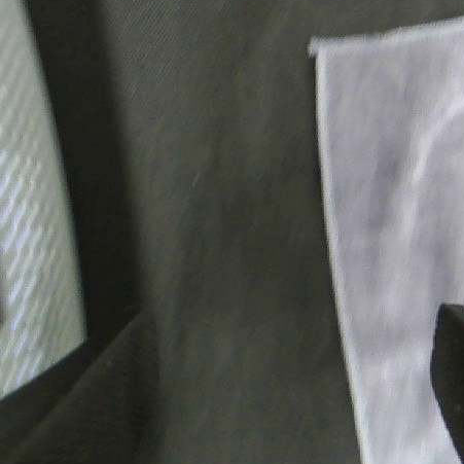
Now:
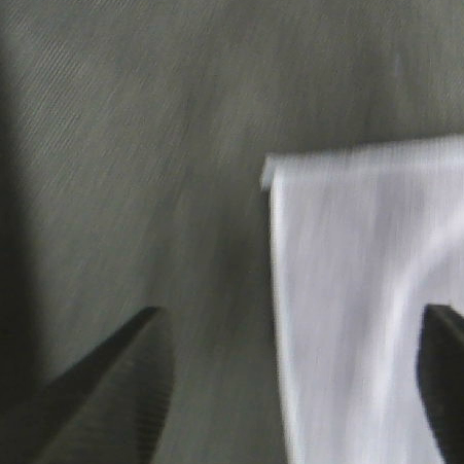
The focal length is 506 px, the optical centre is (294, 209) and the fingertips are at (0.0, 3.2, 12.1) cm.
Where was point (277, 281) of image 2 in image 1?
[321, 134]
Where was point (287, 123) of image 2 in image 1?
out of view
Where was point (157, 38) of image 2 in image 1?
out of view
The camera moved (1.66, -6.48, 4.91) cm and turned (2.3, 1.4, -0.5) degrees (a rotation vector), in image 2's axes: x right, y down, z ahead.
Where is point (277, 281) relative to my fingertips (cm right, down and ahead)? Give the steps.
In image 1: (321, 134)
Lens distortion: small
Corrected for the turn = (321, 134) rotated by (-2.3, -1.4, 0.5) degrees = (309, 155)
Parallax in y = 155 − 281 = -126 px
Pixels from centre = 155 − 209 = -54 px
Depth = (focal length × move down − pixels from centre × move ahead) ÷ parallax = (506 × (-6.48) − (-54) × 4.91) ÷ (-126) = (-3278.88 − (-265.14)) ÷ (-126) = -3013.74 ÷ (-126) = 23.9 cm
Right of the camera = (x − centre x) × depth ÷ focal length = (277 − 294) × 23.9 ÷ 506 = -0.8 cm
Down from the camera = (y − centre y) × depth ÷ focal length = (281 − 209) × 23.9 ÷ 506 = 3.4 cm
Offset = (right, down, depth) − fingertips = (-0.8, 3.4, 23.9) − (0.0, 3.2, 12.1) = (-0.8, 0.2, 11.8) cm
Is that point where the fingertips would close? no
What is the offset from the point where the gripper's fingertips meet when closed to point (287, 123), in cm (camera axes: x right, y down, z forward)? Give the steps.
In image 1: out of view, so can't triangulate
Estimated depth ≈ 25.3 cm
Right of the camera = (x − centre x) × depth ÷ focal length = (287 − 294) × 25.3 ÷ 506 = -0.3 cm
Down from the camera = (y − centre y) × depth ÷ focal length = (123 − 209) × 25.3 ÷ 506 = -4.3 cm
Offset = (right, down, depth) − fingertips = (-0.3, -4.3, 25.3) − (0.0, 3.2, 12.1) = (-0.3, -7.5, 13.2) cm
Is that point where the fingertips would close? no
